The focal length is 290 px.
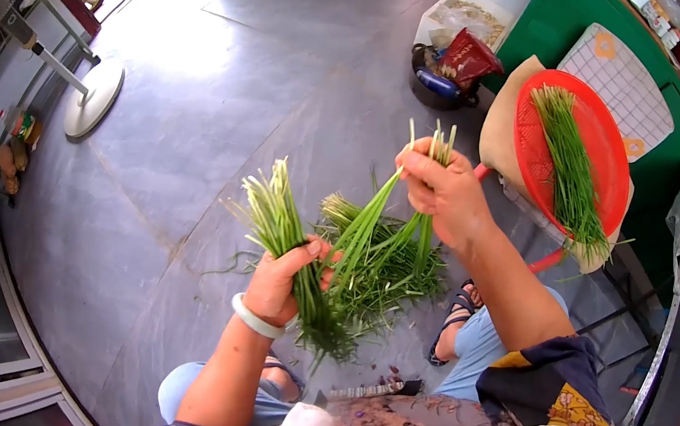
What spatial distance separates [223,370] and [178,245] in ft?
1.970

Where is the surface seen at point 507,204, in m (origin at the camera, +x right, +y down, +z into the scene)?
(0.528, -0.029, 0.792)

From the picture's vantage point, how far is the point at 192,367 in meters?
0.329

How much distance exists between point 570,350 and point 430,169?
266 millimetres

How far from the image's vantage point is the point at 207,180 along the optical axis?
0.786m

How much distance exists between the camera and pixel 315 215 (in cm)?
79.3

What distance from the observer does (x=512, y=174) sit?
45.0 cm

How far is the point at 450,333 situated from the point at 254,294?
54.4 cm

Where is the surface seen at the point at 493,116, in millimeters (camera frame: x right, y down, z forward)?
(315, -200, 503)

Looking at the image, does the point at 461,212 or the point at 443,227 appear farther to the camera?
the point at 443,227

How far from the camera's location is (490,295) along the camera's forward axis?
0.283 metres

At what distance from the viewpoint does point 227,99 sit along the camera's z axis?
85.7 centimetres

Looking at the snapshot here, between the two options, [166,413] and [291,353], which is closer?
[166,413]

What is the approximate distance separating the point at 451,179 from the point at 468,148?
0.655 meters

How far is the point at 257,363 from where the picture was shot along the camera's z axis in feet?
0.973

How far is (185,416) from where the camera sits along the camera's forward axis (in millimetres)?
230

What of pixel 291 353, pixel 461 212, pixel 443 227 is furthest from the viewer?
pixel 291 353

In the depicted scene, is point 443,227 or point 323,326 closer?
point 443,227

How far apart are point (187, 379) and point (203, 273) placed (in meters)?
0.464

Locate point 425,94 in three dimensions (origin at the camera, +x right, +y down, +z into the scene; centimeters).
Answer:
(27.3, -38.0, 83.2)

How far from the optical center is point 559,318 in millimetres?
240

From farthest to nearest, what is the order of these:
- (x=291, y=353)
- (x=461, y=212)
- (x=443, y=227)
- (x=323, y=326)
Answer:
1. (x=291, y=353)
2. (x=323, y=326)
3. (x=443, y=227)
4. (x=461, y=212)

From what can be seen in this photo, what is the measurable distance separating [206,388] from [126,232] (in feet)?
2.472
